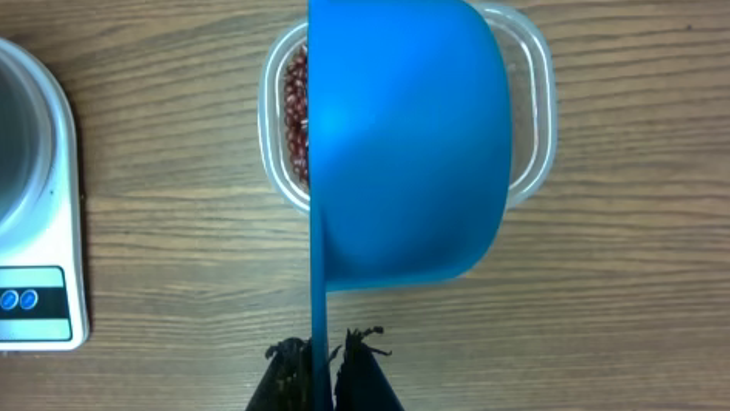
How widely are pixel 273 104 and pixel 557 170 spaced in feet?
0.644

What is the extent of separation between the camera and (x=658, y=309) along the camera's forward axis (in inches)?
13.82

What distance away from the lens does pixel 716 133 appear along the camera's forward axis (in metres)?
0.342

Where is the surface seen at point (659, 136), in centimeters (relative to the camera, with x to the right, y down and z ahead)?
(19.7, -4.6, 34.2)

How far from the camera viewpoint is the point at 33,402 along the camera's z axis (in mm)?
361

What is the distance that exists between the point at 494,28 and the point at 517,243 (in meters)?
0.146

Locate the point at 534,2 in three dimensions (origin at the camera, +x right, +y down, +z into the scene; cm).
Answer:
(11.4, -13.7, 33.6)

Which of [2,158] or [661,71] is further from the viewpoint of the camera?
[661,71]

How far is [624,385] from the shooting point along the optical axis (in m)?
0.355

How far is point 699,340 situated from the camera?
0.352 m

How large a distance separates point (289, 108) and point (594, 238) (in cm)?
22.3

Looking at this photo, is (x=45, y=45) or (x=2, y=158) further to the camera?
(x=45, y=45)

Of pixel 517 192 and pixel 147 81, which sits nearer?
pixel 517 192

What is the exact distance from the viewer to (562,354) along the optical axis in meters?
0.354

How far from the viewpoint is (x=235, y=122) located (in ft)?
1.128

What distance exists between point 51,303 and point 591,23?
1.359 ft

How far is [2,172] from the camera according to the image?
26.2cm

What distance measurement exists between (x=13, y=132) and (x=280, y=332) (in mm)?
210

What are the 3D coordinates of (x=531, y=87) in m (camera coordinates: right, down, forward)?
(0.091, -0.065, 0.276)

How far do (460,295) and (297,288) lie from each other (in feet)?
0.372

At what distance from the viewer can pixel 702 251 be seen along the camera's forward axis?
1.141ft
